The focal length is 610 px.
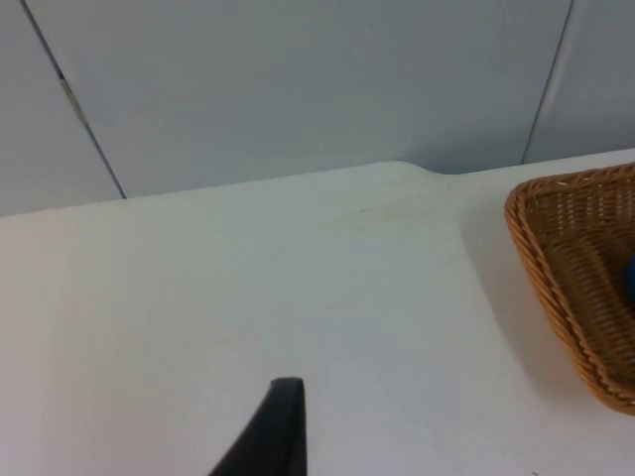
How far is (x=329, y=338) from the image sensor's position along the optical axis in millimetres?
485

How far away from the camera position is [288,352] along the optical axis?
1.574ft

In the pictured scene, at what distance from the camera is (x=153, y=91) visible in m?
0.480

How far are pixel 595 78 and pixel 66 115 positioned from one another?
1.513 feet

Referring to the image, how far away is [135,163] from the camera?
542mm

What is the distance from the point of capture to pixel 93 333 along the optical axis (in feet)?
1.633

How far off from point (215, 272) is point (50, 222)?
0.171 m

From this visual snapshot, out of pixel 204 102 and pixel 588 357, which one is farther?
pixel 204 102

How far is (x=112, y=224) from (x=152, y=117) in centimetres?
11.9

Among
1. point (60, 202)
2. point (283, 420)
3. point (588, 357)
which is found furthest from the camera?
point (60, 202)

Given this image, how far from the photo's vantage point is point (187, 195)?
580 millimetres

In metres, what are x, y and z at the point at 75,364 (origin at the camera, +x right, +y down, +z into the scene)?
(-0.193, 0.091, 0.482)

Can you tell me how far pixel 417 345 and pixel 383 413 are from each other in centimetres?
6.2

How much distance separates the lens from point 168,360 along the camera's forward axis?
0.480 metres

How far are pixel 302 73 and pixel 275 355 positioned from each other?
22.6 centimetres

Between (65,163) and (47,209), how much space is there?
70 mm

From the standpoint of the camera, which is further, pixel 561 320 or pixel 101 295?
pixel 101 295

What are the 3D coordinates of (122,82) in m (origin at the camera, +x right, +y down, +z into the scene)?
(-0.152, -0.127, 0.467)

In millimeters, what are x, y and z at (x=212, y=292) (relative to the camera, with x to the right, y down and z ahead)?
(-92, 37, 516)

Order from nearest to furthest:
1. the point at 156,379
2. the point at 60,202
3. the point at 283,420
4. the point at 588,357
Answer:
the point at 283,420, the point at 588,357, the point at 156,379, the point at 60,202

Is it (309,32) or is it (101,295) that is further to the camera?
(101,295)

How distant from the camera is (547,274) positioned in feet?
1.469

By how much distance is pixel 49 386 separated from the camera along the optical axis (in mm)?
472
